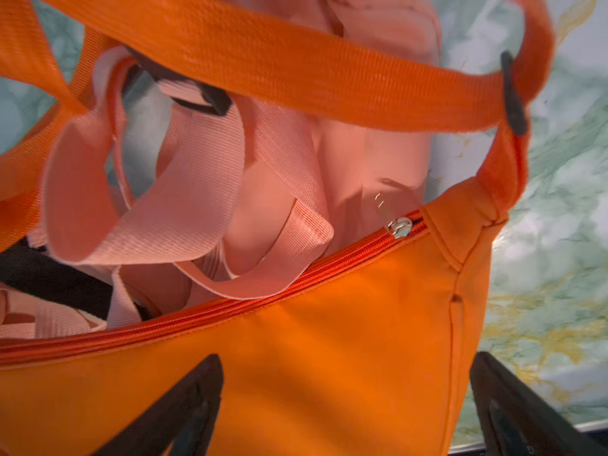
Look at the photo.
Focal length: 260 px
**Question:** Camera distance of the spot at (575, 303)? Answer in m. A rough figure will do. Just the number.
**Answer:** 0.15

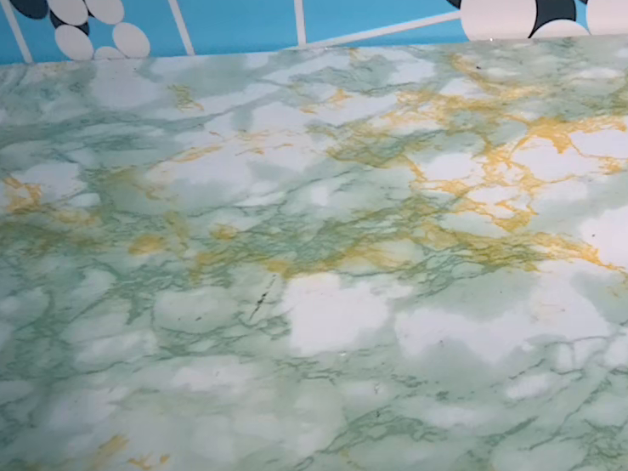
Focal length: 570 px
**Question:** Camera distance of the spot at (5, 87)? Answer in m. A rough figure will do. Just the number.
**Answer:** 0.44

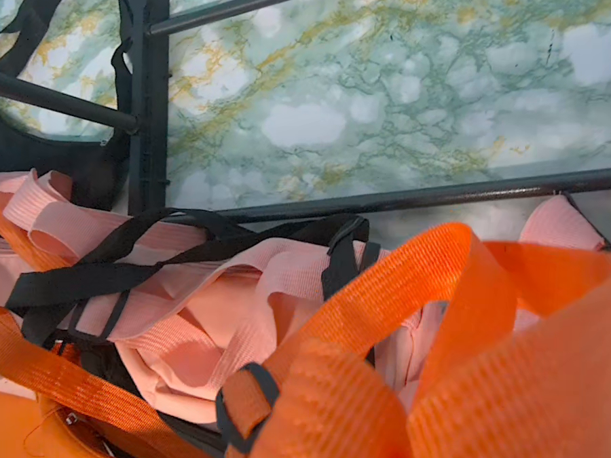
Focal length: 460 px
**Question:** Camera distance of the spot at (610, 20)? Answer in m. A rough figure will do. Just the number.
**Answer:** 0.28

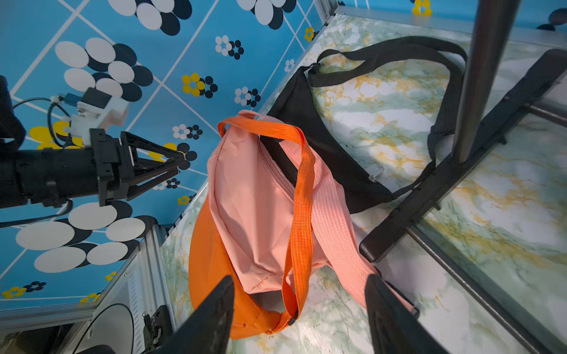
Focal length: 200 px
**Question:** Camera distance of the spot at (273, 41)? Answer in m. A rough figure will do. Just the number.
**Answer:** 0.48

